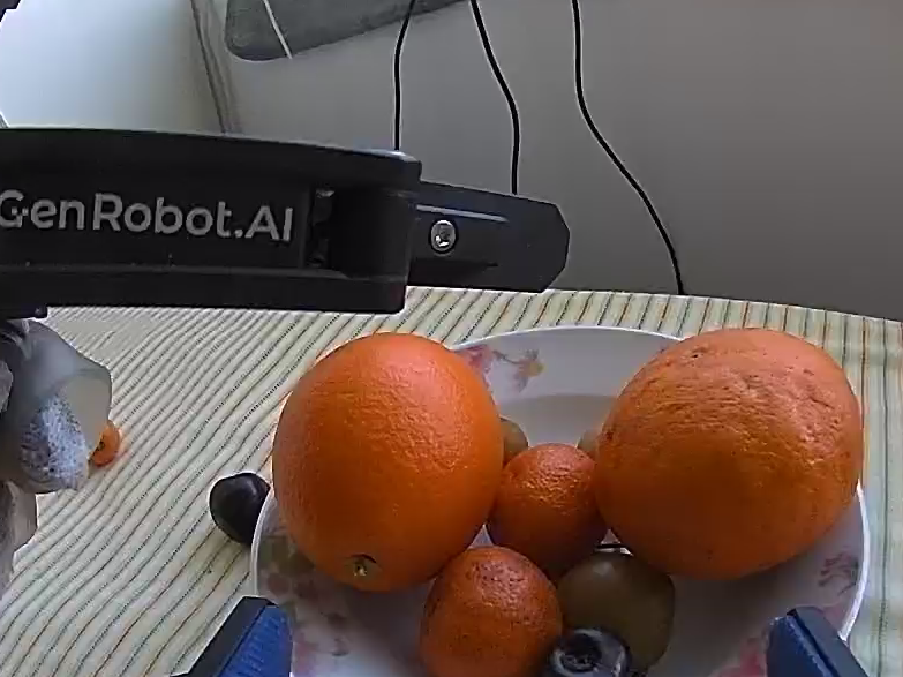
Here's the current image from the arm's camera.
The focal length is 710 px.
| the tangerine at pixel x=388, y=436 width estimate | 2.5 inches |
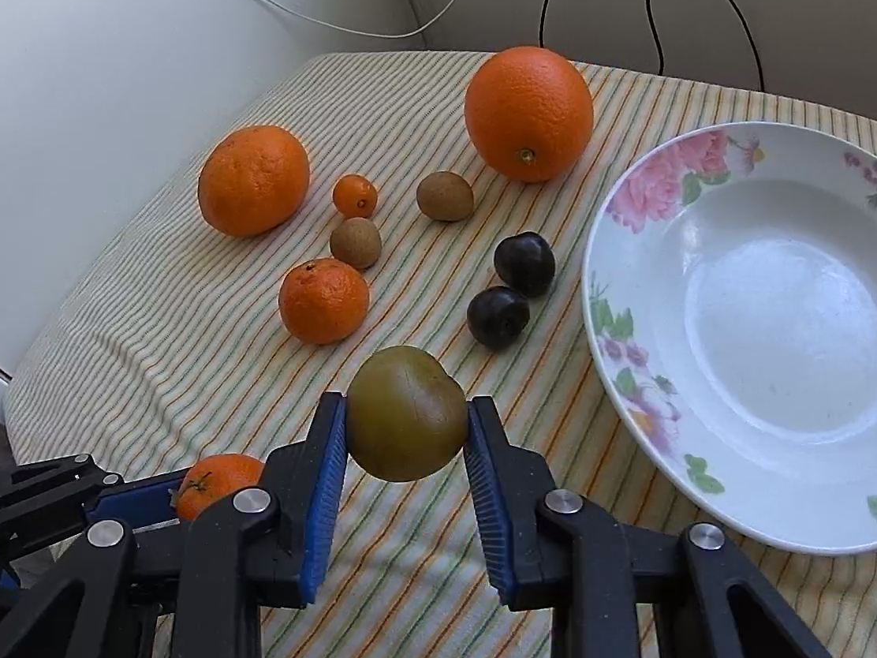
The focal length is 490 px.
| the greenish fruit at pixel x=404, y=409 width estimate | 1.1 inches |
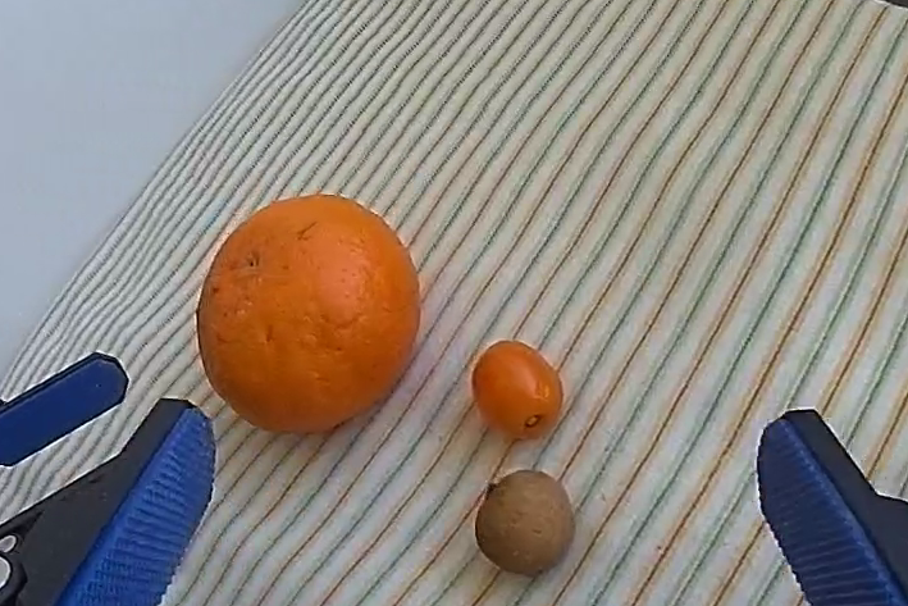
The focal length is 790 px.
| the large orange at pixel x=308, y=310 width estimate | 2.5 inches |
